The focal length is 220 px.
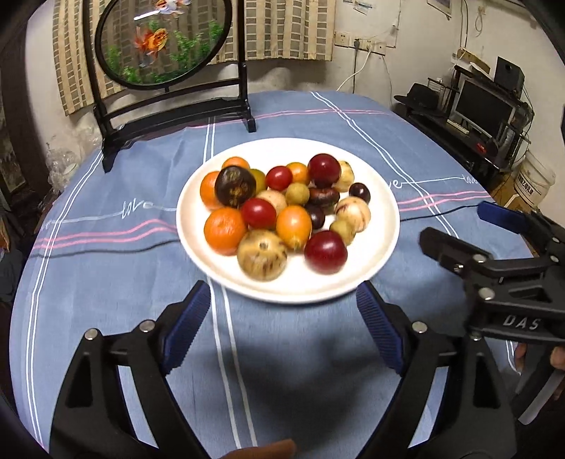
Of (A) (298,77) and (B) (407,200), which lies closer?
(B) (407,200)

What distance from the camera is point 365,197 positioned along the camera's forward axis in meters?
0.246

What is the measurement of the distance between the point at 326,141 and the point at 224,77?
2.757 feet

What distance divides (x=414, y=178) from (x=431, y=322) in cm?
24.0

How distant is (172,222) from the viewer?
246 millimetres

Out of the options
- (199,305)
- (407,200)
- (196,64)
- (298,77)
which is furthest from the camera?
(298,77)

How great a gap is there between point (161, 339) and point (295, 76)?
1.202 m

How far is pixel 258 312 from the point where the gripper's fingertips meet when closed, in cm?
7.1

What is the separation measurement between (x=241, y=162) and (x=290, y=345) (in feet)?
0.719

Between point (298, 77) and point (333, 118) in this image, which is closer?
point (333, 118)

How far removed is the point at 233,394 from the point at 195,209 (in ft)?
0.646

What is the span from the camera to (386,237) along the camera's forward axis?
0.208m

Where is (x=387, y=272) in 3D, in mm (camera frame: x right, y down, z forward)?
(111, 52, 208)

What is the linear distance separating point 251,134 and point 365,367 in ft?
1.417

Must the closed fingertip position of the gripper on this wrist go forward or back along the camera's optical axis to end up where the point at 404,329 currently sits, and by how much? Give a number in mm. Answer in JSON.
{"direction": "back", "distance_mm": 61}

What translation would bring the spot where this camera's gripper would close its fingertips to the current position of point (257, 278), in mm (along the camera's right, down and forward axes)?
(-21, 12, 52)

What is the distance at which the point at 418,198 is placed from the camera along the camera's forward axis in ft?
0.911

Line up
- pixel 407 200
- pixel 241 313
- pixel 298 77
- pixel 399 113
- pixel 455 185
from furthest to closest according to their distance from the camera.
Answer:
pixel 399 113
pixel 298 77
pixel 455 185
pixel 407 200
pixel 241 313

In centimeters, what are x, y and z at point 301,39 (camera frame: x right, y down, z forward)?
(8.4, -80.7, 69.1)

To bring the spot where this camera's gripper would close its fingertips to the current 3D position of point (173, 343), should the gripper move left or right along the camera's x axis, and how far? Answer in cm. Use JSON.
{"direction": "left", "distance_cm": 4.2}

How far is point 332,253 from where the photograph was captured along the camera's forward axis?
18.2 centimetres

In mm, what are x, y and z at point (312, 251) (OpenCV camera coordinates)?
(26, 24, 187)

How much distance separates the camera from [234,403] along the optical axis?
125 millimetres

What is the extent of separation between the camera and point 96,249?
8.27 inches

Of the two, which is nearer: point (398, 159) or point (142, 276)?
point (142, 276)

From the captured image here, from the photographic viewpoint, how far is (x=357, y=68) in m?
0.938

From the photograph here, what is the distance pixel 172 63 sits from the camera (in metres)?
0.314
